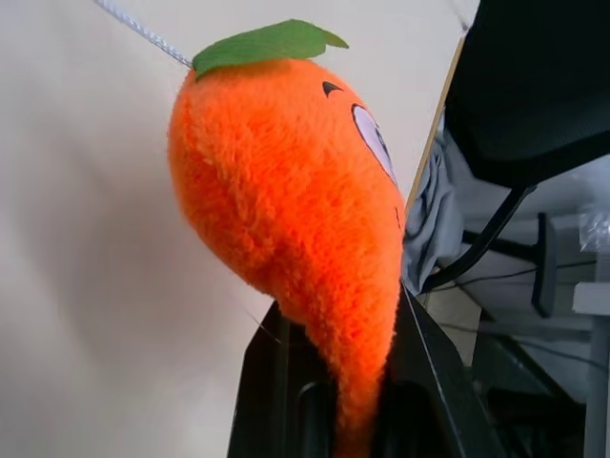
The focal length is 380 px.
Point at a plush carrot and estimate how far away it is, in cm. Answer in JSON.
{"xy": [296, 181], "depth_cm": 6.1}
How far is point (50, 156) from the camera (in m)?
0.134
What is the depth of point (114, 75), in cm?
15.0
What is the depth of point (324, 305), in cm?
5.8
